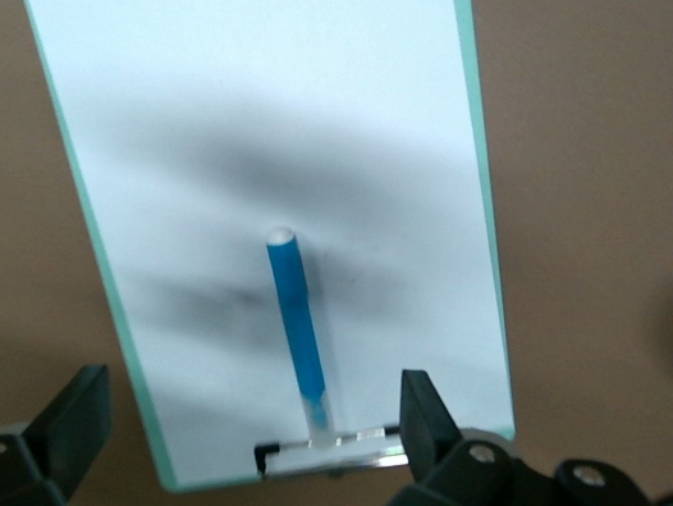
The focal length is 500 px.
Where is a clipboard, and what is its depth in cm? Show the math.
Position in the image: (253, 82)
Edges: (92, 240), (486, 161)
Size in pixels = √((486 − 92)² + (240 − 161)²) = 402 px
True size ≈ 22.2 cm
Depth = focal length × true size / size in pixels = 500 × 22.2 / 402 = 27.6 cm
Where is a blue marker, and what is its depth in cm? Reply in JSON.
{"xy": [282, 244], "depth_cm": 26.6}
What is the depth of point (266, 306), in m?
0.285
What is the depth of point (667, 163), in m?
0.263
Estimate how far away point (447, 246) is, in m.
0.274
